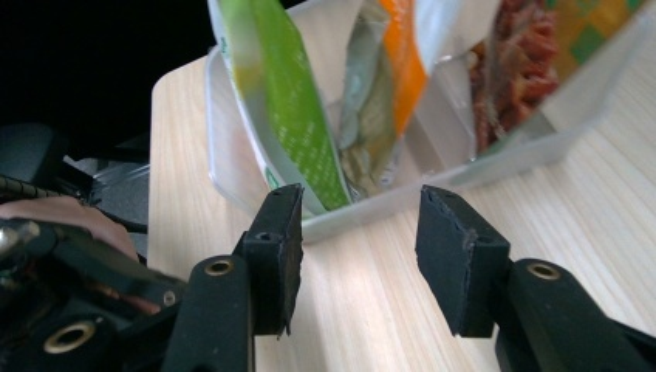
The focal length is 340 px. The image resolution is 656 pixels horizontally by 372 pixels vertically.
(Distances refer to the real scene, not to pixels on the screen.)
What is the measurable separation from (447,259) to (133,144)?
137.6cm

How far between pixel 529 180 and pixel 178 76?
1.252 feet

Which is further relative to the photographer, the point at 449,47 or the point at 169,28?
the point at 169,28

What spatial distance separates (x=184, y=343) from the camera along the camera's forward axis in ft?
0.17

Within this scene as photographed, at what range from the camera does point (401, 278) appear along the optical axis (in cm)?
22.8

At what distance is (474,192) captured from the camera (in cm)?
24.2

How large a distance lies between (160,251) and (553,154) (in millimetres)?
312

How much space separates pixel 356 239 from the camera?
249 mm

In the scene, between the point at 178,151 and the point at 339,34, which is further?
the point at 178,151

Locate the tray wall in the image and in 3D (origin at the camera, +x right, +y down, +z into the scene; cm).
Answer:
[403, 199], at (4.9, 0.9, 22.0)

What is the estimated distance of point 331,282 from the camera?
239 millimetres

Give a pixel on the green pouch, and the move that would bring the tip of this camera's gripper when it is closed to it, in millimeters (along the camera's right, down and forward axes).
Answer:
[287,99], offset (-30, -51, 63)

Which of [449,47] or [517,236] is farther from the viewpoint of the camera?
[449,47]

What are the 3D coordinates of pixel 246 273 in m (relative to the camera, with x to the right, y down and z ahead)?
(-0.016, 0.018, 0.068)

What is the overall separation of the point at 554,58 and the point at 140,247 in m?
1.21

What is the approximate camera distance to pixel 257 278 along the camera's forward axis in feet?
0.24

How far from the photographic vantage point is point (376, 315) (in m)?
0.22

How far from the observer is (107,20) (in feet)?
2.48

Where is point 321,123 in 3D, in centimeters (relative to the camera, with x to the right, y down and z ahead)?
(-0.4, -3.7, 20.0)
